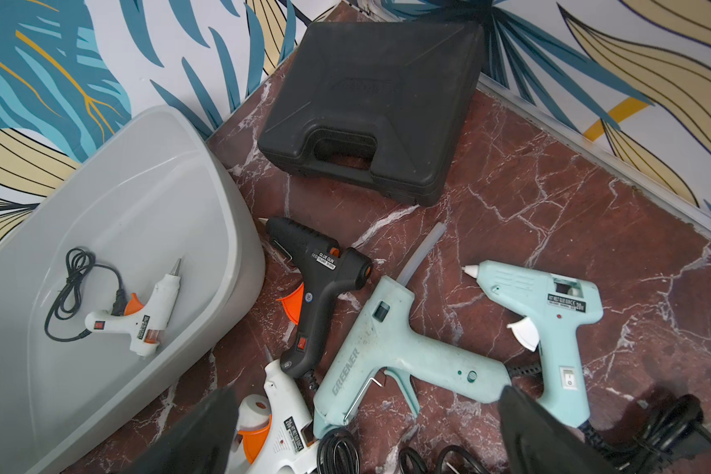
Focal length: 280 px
<question>To crop the black gun at column 319, row 274 out of this picture while leaving the small teal gun at column 550, row 308 in, which edge, right or left, should the crop come from?</question>
<answer>left</answer>
<question>If the wrist camera were aimed at the small teal gun at column 550, row 308, which way should it pan to aim at the large pale teal gun at column 396, row 342, left or right?</question>
<answer>left</answer>
